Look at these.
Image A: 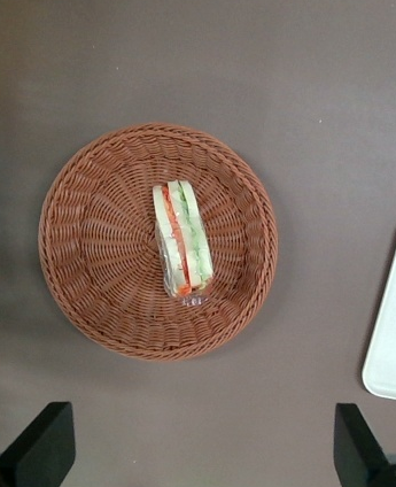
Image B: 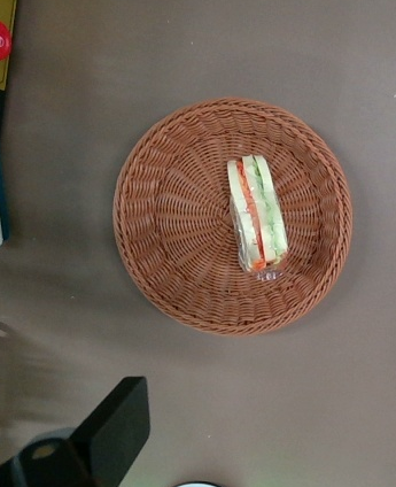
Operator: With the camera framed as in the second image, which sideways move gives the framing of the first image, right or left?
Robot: right
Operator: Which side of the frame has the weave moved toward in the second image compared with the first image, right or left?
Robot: right
